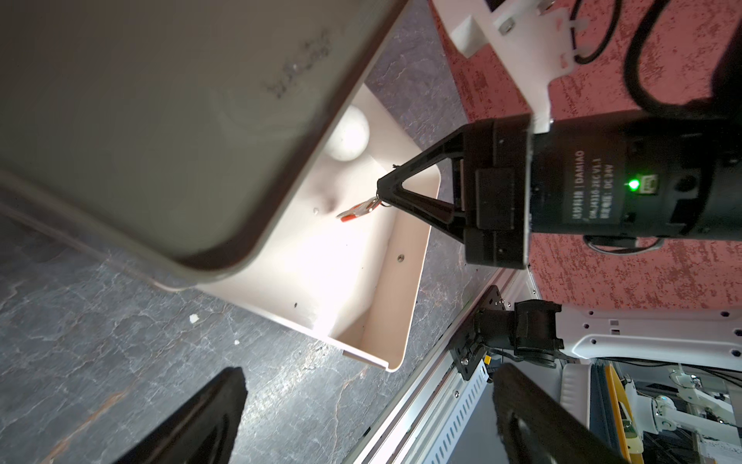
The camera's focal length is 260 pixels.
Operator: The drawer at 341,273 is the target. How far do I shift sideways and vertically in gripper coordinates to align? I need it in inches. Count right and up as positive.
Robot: [-1.0, -2.4]
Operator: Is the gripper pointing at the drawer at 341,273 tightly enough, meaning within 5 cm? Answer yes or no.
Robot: No.
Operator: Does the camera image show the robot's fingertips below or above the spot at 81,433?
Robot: Above.
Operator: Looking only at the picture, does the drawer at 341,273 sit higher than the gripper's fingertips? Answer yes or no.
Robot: Yes.
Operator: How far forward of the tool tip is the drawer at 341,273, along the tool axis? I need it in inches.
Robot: 5.7
